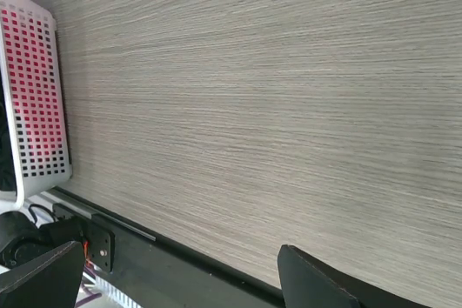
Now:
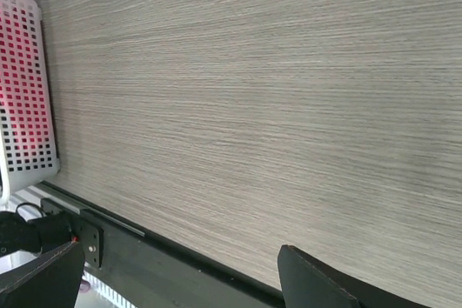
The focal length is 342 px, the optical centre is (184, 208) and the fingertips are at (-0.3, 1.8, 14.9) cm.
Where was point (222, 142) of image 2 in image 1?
[233, 148]
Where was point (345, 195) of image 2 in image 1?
[355, 199]
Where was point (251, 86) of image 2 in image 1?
[261, 94]
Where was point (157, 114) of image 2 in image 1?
[168, 121]
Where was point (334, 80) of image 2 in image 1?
[344, 87]
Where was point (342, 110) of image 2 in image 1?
[351, 116]
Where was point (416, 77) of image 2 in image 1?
[425, 84]
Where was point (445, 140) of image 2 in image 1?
[453, 145]
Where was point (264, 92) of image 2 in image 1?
[274, 99]
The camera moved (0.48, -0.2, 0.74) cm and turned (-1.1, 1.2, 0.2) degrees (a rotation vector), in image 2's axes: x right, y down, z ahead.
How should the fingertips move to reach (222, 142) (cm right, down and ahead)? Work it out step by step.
Match in image 1: (233, 148)
Lens distortion: small
With the camera's turn undone = (233, 148) rotated by (1.1, -1.2, -0.2) degrees = (226, 141)
Parallax in x = 226 - 222 = 4 px, too small to triangulate
Depth ≈ 33.1 cm
Right of the camera = (x - centre x) * depth / focal length = (222 - 184) * 33.1 / 342 = 3.7 cm
Down from the camera = (y - centre y) * depth / focal length = (142 - 208) * 33.1 / 342 = -6.4 cm
From the fingertips = (right, down, depth) - fingertips = (3.7, -6.4, 33.1) - (-0.3, 1.8, 14.9) = (4.0, -8.2, 18.2) cm
Between the fingers? no
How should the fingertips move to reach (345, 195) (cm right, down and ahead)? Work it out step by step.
Match in image 1: (355, 199)
Lens distortion: small
With the camera's turn undone = (355, 199) rotated by (1.1, -1.2, -0.2) degrees = (346, 192)
Parallax in y = 192 - 195 = -3 px, too small to triangulate
Depth ≈ 25.9 cm
Right of the camera = (x - centre x) * depth / focal length = (345 - 184) * 25.9 / 342 = 12.2 cm
Down from the camera = (y - centre y) * depth / focal length = (195 - 208) * 25.9 / 342 = -1.0 cm
From the fingertips = (right, down, depth) - fingertips = (12.2, -1.0, 25.9) - (-0.3, 1.8, 14.9) = (12.5, -2.8, 11.0) cm
Between the fingers? no
